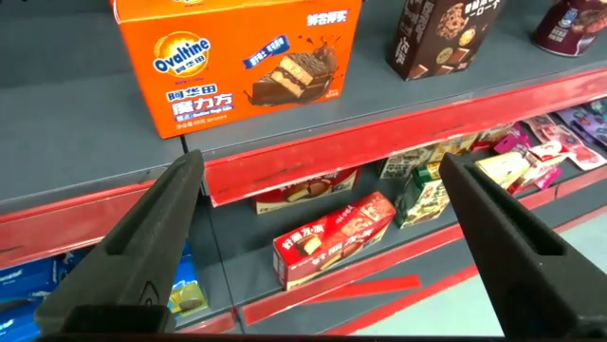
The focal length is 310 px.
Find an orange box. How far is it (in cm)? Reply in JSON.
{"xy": [237, 60], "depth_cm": 23.1}
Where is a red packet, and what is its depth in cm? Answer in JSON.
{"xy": [586, 158], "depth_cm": 73.7}
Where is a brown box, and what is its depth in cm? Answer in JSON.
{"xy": [443, 25], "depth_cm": 29.2}
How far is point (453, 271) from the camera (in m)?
1.021
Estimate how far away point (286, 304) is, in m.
0.590
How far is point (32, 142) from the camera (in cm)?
24.3
